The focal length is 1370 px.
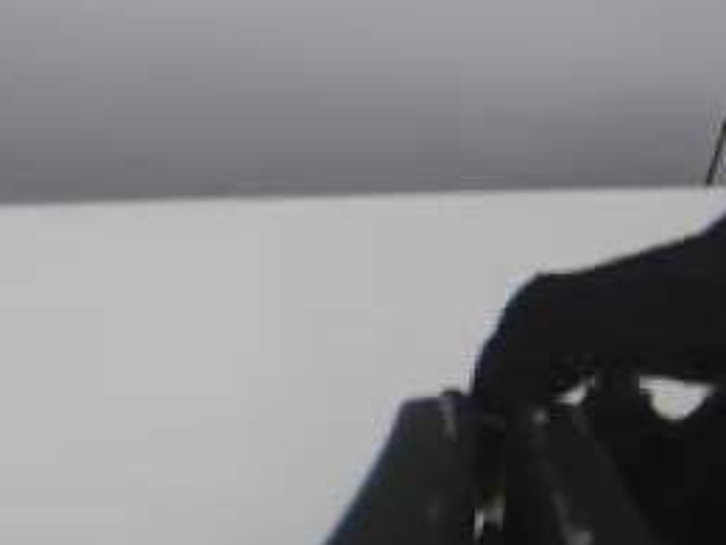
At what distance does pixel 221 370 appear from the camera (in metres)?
0.486

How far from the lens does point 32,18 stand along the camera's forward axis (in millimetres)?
546

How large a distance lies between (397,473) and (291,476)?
0.354 m

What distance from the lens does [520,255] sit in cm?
54.8

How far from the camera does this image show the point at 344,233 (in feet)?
1.812

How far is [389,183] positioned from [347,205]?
0.063 m

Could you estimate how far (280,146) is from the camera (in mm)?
602

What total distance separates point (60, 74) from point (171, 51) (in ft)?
0.148

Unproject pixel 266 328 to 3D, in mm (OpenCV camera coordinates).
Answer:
(-35, 20, 505)

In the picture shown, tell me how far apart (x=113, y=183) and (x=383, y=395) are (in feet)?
0.594

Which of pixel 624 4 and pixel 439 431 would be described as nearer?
pixel 439 431

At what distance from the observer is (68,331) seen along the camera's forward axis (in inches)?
19.44

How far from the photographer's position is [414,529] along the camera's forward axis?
95 mm

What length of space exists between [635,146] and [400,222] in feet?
0.470

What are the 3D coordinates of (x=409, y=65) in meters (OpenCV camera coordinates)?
(0.020, -0.090, 0.591)

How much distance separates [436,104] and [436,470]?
51.1 centimetres

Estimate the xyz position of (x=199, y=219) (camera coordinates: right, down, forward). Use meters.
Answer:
(-0.065, -0.021, 0.551)

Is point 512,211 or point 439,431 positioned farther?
point 512,211

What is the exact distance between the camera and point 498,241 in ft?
1.826

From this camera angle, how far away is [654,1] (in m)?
0.593
